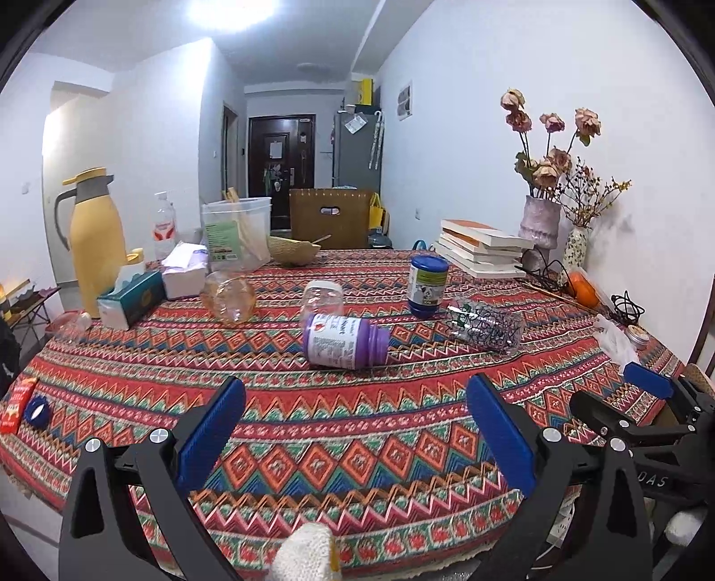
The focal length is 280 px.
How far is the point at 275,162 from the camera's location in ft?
13.98

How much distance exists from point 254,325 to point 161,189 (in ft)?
8.91

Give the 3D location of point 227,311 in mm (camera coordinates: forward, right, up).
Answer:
(397, -198, -18)

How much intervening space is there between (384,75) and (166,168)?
2.61 m

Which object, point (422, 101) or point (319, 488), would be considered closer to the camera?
point (319, 488)

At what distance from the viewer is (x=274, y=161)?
425.0cm

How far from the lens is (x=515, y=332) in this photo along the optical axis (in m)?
0.33

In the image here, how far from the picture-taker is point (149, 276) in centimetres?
43.3

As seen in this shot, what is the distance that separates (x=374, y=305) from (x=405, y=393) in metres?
0.22

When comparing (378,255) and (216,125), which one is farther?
(216,125)

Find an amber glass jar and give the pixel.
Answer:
(228, 297)

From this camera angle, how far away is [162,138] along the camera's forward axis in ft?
6.17

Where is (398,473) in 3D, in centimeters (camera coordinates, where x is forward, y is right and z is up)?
(20.2, 3.8, -15.0)

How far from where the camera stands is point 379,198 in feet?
10.06

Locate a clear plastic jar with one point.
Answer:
[323,300]

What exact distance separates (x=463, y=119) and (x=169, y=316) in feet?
5.33

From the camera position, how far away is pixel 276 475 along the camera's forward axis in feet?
0.64

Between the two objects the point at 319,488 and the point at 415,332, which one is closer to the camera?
the point at 319,488

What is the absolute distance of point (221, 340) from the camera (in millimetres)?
374
